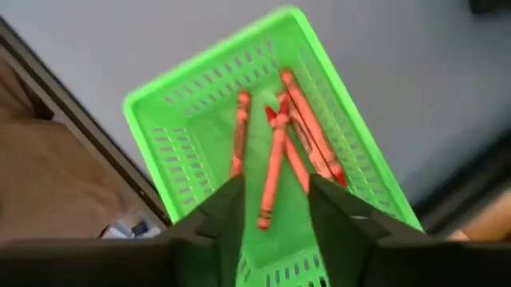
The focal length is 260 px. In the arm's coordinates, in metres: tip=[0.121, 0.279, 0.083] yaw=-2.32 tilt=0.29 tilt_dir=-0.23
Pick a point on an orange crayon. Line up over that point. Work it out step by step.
Orange crayon: pixel (270, 179)
Going straight down, the gripper lands at: (287, 156)
Gap right in the image: about -0.011 m
Gap up in the image: about -0.017 m
Image right, in the arm's axes = (cos(yaw), sin(yaw)) = (cos(-2.32), sin(-2.32)) = (-0.681, -0.732)
Image up, in the arm's axes = (-sin(yaw), cos(yaw)) = (0.732, -0.681)
Move = gap right * image right + gap up * image up = -0.011 * (-0.681, -0.732) + (-0.017) * (0.732, -0.681) = (-0.005, 0.020) m
Target = tip + move = (0.121, 0.279) + (-0.005, 0.020) = (0.116, 0.299) m
Distance to move = sqrt((-0.005)^2 + 0.020^2) = 0.021 m
Lined up before moving (within 0.02 m)? 0.021 >= 0.02, so no
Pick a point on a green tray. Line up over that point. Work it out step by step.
Green tray: pixel (164, 104)
Going straight down, the gripper lands at: (287, 156)
Gap right in the image: about -0.077 m
Gap up in the image: about 0.036 m
Image right, in the arm's axes = (cos(yaw), sin(yaw)) = (cos(-2.32), sin(-2.32)) = (-0.681, -0.732)
Image up, in the arm's axes = (-sin(yaw), cos(yaw)) = (0.732, -0.681)
Move = gap right * image right + gap up * image up = -0.077 * (-0.681, -0.732) + 0.036 * (0.732, -0.681) = (0.079, 0.032) m
Target = tip + move = (0.121, 0.279) + (0.079, 0.032) = (0.200, 0.311) m
Distance to move = sqrt(0.079^2 + 0.032^2) = 0.085 m
Lined up before moving (within 0.02 m)? 0.085 >= 0.02, so no
